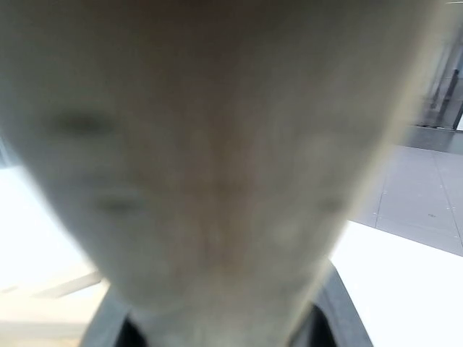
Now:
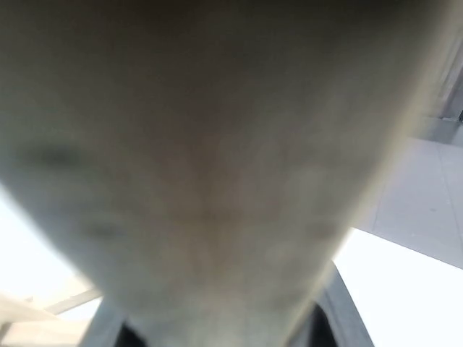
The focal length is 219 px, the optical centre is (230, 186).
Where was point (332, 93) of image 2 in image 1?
out of view
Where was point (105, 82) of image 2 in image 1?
out of view
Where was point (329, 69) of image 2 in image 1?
out of view
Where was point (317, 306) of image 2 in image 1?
on the gripper
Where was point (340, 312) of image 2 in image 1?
on the gripper
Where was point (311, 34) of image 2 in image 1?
out of view
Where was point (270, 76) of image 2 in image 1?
out of view
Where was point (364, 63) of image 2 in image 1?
out of view
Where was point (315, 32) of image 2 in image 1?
out of view
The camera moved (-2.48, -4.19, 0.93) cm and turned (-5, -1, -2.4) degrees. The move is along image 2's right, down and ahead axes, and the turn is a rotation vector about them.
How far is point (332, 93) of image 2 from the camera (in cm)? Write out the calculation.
Match in image 1: out of view, so can't triangulate
Estimated depth: about 4.1 cm
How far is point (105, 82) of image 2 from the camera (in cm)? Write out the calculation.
Match in image 1: out of view, so can't triangulate
Estimated depth: about 3.8 cm
